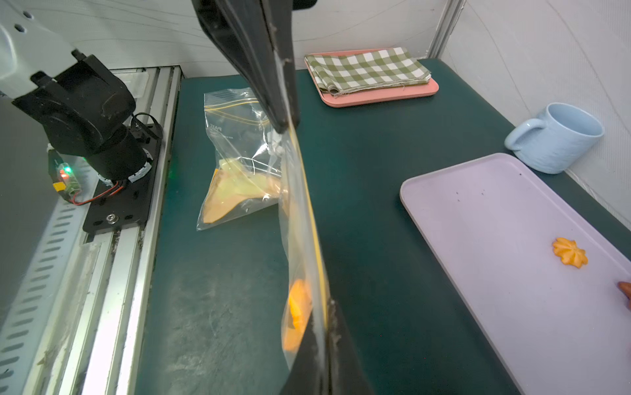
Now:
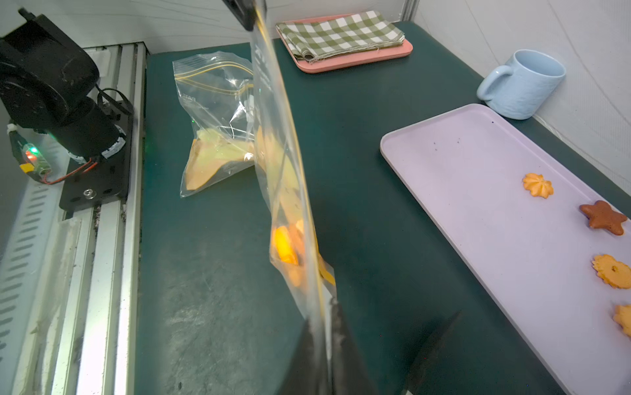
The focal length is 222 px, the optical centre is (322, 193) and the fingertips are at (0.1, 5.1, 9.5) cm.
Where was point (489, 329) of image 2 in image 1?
out of view
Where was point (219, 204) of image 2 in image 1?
[234, 241]
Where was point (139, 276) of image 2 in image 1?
[147, 309]
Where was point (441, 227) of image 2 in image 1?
[460, 289]
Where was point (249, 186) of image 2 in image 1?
[265, 224]
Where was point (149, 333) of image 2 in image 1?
[150, 378]
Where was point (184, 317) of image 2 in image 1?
[186, 364]
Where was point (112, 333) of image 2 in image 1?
[114, 373]
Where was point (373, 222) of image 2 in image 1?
[387, 276]
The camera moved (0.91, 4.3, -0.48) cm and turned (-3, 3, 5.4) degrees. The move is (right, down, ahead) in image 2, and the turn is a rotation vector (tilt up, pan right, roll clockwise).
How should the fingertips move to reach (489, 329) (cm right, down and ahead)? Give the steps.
Same point in image 1: out of view, so can't triangulate
Depth by eye ≈ 25.0 cm
Right of the camera ≈ 18.8 cm
Down from the camera ≈ 14.4 cm
From the fingertips = (right, down, depth) - fingertips = (18.8, 14.4, 25.0) - (0.1, 5.1, 9.5) = (18.7, 9.3, 15.5) cm
Between the fingers? no
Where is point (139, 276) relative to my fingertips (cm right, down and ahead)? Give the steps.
Same point in image 1: (147, 309)
Lens distortion: small
With the camera's turn undone = (147, 309) rotated by (3, -3, -5.4) degrees = (144, 316)
Disparity in y = 316 - 276 = 40 px
Pixels from centre = 316 - 193 = 123 px
Depth = (focal length * move down - pixels from centre * move ahead) / disparity = (222 * 4.3 - 123 * (-0.48)) / 40 = (954.6 - (-59.04)) / 40 = 1013.64 / 40 = 25.3 cm
Right of the camera ≈ -21.1 cm
Down from the camera ≈ 8.8 cm
From the fingertips = (right, down, depth) - fingertips = (-21.1, 8.8, 25.3) - (0.1, 5.1, 9.5) = (-21.2, 3.7, 15.8) cm
Between the fingers? no
